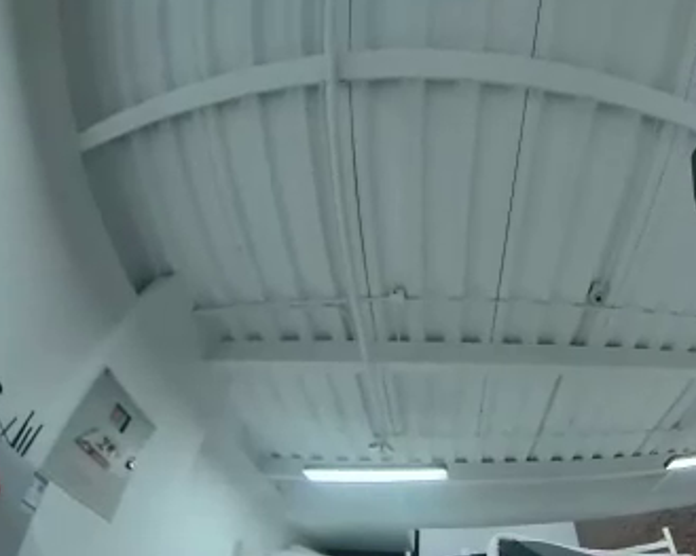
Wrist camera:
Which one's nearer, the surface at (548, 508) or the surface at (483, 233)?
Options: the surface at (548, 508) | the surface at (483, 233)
the surface at (483, 233)

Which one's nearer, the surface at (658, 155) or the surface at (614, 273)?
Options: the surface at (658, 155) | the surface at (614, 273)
the surface at (658, 155)

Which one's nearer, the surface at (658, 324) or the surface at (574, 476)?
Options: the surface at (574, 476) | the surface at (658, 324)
the surface at (658, 324)

